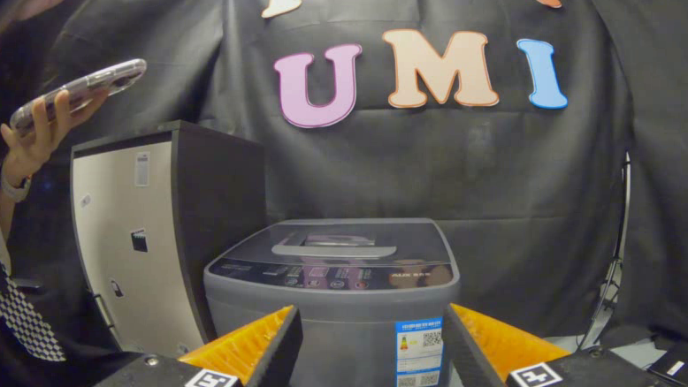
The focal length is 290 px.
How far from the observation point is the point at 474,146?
0.767 m

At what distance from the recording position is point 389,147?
0.822 m

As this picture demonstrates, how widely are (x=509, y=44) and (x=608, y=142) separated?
0.526 metres

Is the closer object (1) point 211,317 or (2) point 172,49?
(1) point 211,317

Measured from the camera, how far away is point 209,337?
0.400 m

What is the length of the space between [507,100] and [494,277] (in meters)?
0.637

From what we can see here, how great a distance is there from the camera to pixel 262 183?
2.203 feet

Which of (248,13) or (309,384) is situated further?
(248,13)

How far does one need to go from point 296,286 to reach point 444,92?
0.716 metres

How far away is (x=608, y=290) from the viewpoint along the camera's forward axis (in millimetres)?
771

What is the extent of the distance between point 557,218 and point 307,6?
121.0 cm

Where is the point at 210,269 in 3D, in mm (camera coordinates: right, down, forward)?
(-212, 133, 405)

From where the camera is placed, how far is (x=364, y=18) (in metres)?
0.794

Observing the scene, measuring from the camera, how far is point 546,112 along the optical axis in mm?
712

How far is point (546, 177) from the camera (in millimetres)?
726

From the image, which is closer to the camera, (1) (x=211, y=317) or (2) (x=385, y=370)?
(2) (x=385, y=370)

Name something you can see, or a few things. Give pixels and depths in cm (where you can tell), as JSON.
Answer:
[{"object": "grey top-loading washing machine", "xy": [343, 324], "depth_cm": 30.7}, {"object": "tall cabinet", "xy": [144, 244], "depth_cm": 40.2}, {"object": "phone", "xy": [82, 89]}]

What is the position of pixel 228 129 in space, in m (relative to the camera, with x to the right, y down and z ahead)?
(-0.408, -0.253, 0.937)
